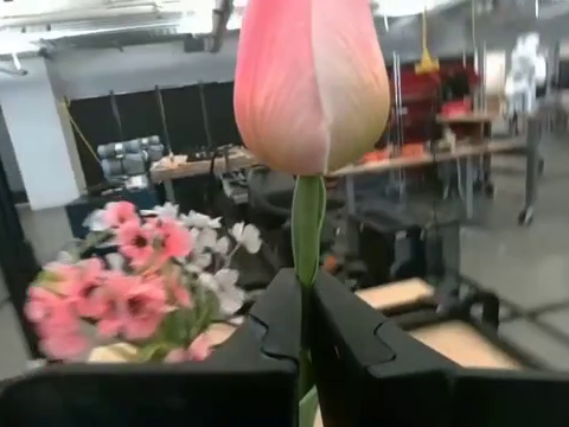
1. For this image, determine the depth of the spot at (x=535, y=210). Give it in metres. Round it.
3.6 m
2. Please compute the straight-line distance between the pink tulip at (x=312, y=82) and the spot at (x=148, y=63). Give it in metres. Round it.
4.9 m
3. How far away from the viewer does the spot at (x=536, y=206) sit? Give it in metres. Round it.
3.7 m
